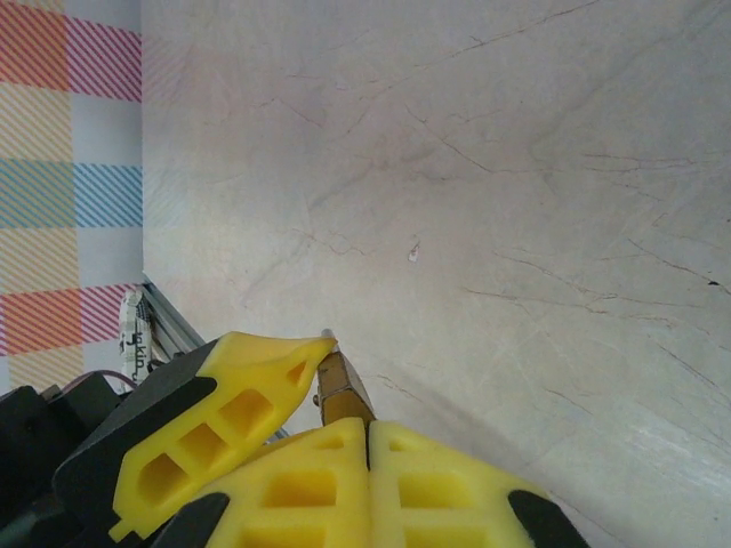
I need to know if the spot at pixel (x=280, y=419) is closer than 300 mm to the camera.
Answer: yep
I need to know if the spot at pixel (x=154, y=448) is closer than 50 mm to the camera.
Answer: nope
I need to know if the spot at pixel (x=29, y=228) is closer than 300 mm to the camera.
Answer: nope
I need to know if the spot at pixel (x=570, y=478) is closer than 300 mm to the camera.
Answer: yep
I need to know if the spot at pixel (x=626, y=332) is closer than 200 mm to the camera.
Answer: yep
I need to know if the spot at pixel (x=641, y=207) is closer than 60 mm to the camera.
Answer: nope
